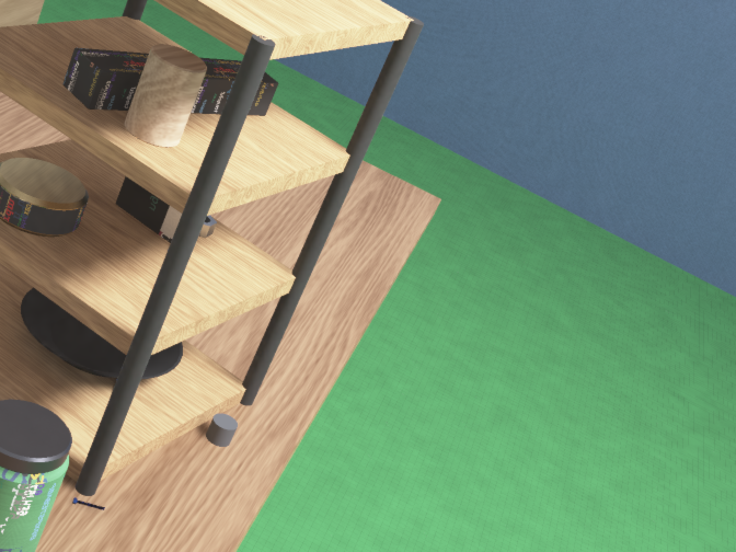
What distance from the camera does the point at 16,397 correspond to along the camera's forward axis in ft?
3.857

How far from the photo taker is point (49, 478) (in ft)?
3.132

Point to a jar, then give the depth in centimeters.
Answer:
[4,480], 93.7 centimeters

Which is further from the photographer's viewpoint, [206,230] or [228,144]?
[206,230]

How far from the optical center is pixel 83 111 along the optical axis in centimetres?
107.0

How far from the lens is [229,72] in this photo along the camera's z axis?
118.0cm

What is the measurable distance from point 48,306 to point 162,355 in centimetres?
12.2

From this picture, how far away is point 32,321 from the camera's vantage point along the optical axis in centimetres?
125.6

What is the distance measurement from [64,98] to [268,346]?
0.356 meters

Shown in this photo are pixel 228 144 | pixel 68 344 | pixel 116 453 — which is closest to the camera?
pixel 228 144

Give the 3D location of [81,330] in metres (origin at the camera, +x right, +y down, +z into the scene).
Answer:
(-0.282, 0.053, 1.303)

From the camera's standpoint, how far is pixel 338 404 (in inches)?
114.79

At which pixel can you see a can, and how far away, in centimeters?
(36, 197), 113.4 centimeters

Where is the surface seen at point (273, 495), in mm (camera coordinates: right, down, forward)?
(-181, 419, 2532)

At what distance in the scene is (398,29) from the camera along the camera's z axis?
1158mm

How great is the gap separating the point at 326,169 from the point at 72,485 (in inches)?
14.04

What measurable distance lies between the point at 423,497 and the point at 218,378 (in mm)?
1467

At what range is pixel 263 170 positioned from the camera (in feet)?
3.660
